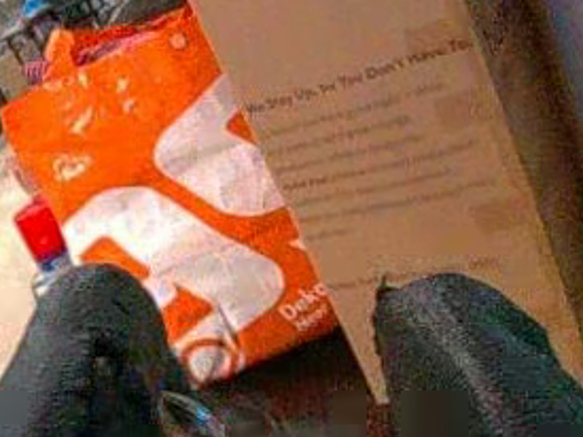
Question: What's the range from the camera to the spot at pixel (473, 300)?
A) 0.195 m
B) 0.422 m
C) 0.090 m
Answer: C) 0.090 m

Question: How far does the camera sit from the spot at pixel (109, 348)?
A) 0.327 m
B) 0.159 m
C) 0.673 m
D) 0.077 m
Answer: D) 0.077 m

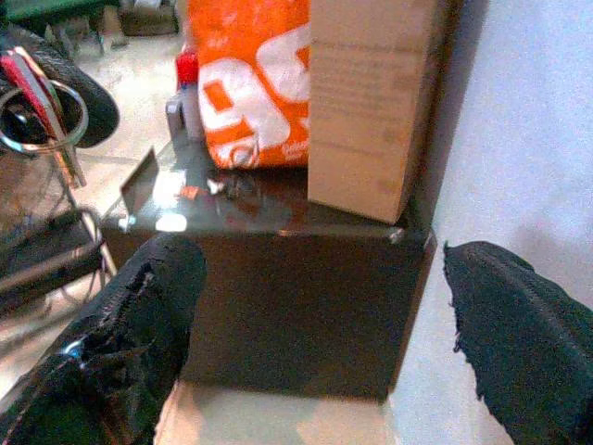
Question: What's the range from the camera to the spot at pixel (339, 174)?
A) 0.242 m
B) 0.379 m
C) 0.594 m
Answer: C) 0.594 m

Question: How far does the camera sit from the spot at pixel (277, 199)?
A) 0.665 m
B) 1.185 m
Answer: A) 0.665 m

